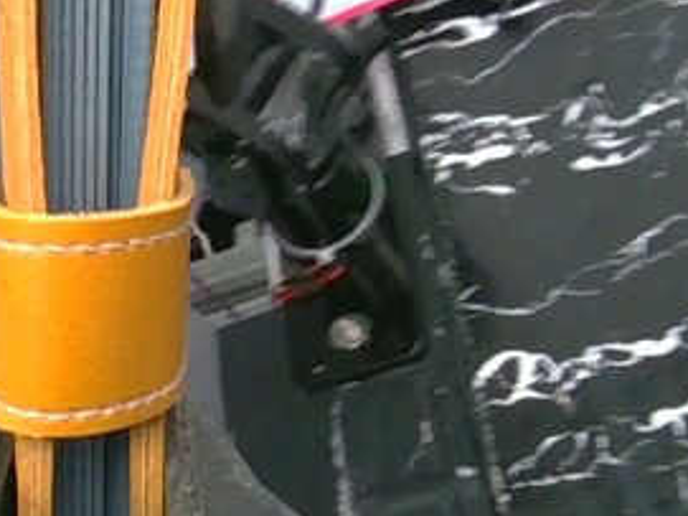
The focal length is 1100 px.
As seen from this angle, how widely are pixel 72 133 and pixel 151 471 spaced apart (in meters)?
0.039

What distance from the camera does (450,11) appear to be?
0.658m

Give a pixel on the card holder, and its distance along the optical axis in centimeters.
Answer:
(85,336), 11.1 centimeters

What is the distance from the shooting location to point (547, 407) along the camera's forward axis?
0.514 metres

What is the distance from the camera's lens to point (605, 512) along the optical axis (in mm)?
482

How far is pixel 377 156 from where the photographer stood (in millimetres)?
628

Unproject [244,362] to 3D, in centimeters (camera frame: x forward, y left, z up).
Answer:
(59.1, 5.5, -5.6)

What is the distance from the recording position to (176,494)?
0.108m

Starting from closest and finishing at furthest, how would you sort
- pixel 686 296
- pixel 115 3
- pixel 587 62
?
pixel 115 3 → pixel 686 296 → pixel 587 62

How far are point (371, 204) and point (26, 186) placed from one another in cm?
47.4

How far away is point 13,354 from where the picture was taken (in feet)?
0.366

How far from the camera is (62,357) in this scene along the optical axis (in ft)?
0.364

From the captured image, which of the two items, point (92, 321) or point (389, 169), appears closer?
point (92, 321)

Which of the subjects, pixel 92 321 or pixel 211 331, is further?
pixel 211 331

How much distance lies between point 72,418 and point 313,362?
0.459 metres

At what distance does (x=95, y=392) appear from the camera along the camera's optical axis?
0.372 ft

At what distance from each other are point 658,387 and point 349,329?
5.94 inches

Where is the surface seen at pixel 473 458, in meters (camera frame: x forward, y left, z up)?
(0.515, -0.056, -0.091)
